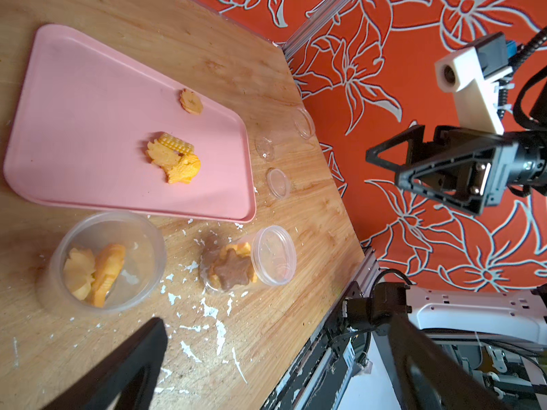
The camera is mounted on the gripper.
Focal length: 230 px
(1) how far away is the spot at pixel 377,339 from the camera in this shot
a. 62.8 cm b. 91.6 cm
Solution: a
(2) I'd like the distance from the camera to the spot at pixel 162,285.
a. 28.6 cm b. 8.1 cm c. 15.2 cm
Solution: a
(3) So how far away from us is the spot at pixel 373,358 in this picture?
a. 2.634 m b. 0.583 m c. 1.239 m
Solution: b
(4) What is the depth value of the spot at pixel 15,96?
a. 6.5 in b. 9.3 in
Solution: b
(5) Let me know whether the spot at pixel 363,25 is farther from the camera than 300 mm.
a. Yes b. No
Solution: a
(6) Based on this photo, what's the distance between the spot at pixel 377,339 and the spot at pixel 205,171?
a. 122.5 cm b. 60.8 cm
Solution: b
